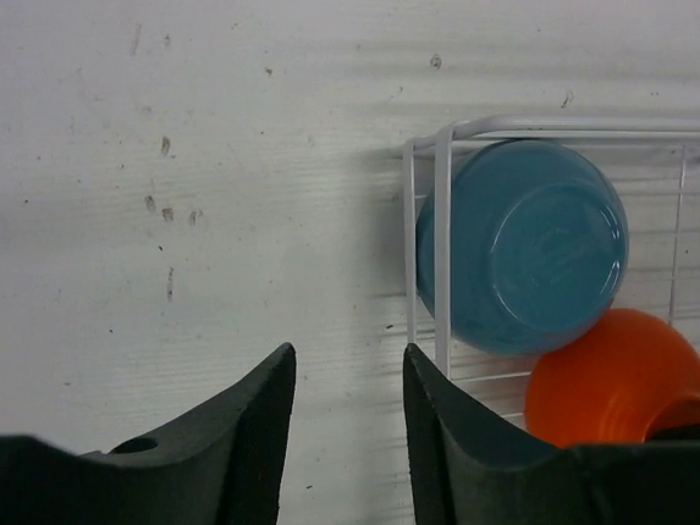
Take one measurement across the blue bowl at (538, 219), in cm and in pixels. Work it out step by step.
Physical span ≈ 10.4 cm
Edges: (539, 141), (539, 353)
Apparent span = 353 − 141 = 212 px
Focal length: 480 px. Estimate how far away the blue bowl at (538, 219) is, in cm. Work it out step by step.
Depth = focal length × physical span / apparent span = 480 × 10.4 / 212 = 23.5 cm
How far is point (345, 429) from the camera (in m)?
0.318
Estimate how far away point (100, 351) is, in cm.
27.9
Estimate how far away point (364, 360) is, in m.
0.311
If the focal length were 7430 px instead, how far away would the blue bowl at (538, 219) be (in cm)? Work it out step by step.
Depth = focal length × physical span / apparent span = 7430 × 10.4 / 212 = 364.5 cm
